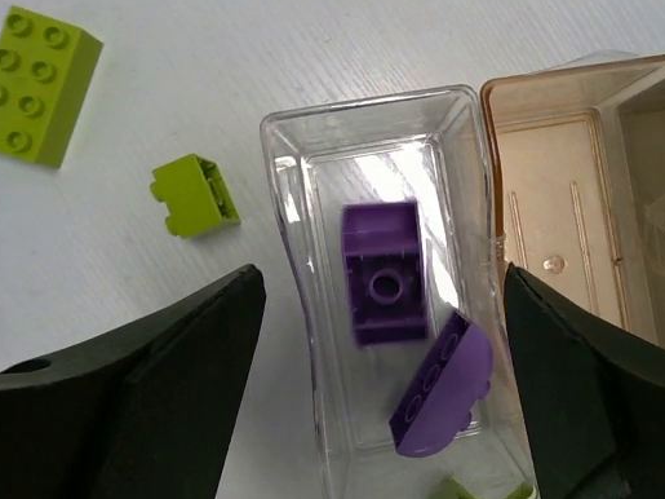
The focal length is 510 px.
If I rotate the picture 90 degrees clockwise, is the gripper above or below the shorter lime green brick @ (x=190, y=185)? Below.
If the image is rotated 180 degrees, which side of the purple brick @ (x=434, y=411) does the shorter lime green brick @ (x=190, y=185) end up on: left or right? Right.
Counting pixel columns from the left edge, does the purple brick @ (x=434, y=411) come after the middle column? Yes.
